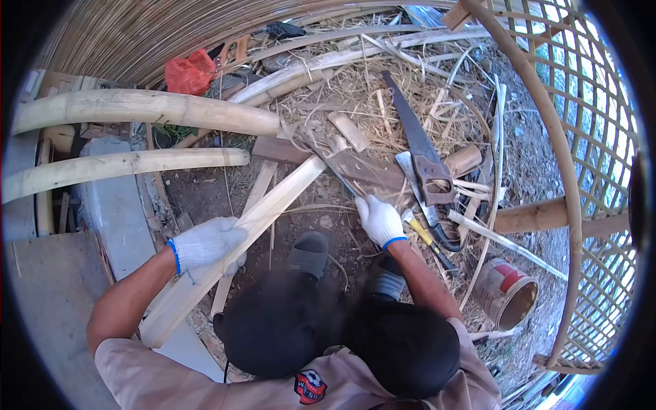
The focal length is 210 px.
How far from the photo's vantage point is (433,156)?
19.48 inches

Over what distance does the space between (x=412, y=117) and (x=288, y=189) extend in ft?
1.243

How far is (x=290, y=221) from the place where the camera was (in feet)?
2.003

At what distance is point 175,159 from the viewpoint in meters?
0.395

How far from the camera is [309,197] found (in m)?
0.583

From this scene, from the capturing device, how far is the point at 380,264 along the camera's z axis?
0.550 m

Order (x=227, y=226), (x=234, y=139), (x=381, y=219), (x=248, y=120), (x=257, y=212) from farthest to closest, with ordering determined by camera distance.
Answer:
(x=234, y=139)
(x=248, y=120)
(x=381, y=219)
(x=257, y=212)
(x=227, y=226)

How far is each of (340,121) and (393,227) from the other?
1.077 feet

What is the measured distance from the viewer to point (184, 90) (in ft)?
1.631

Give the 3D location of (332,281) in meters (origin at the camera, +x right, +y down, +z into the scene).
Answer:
(0.022, 0.232, 0.588)

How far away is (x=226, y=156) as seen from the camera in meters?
0.518

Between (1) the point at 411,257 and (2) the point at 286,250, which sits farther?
(2) the point at 286,250

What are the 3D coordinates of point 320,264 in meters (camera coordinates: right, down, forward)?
(-0.012, 0.175, 0.574)

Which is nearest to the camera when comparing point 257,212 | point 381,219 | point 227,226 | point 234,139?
point 227,226

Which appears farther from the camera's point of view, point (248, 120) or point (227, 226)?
point (248, 120)

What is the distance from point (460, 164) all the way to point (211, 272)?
62.2 cm

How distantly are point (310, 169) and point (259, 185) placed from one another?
6.96 inches

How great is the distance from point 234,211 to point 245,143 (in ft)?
0.674

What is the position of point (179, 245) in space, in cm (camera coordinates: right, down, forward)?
(-20.4, 6.1, 23.8)

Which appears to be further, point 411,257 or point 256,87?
point 256,87

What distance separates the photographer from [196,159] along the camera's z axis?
1.427 ft

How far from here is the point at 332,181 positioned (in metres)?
0.581

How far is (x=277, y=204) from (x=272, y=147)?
0.685ft
